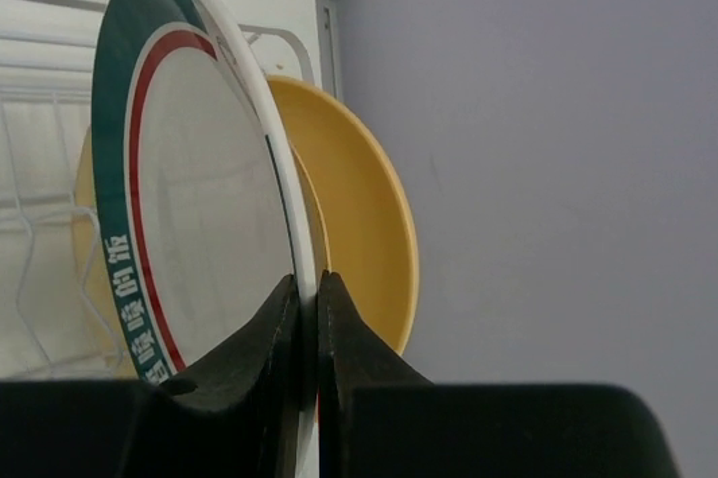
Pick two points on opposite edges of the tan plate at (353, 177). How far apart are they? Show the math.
Real size ≈ 13.2 cm
Opposite edges: (319, 89), (407, 339)
Size in pixels = sqrt((407 - 319)^2 + (339 - 89)^2) = 265 px
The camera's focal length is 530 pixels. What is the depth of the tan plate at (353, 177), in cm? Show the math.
Depth = focal length * real size / size in pixels = 530 * 13.2 / 265 = 26.4 cm
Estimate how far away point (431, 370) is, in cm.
50.9
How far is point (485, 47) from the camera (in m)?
0.47
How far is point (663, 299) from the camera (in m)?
0.38
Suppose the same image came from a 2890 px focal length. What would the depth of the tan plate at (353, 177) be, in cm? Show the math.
Depth = focal length * real size / size in pixels = 2890 * 13.2 / 265 = 144.0 cm
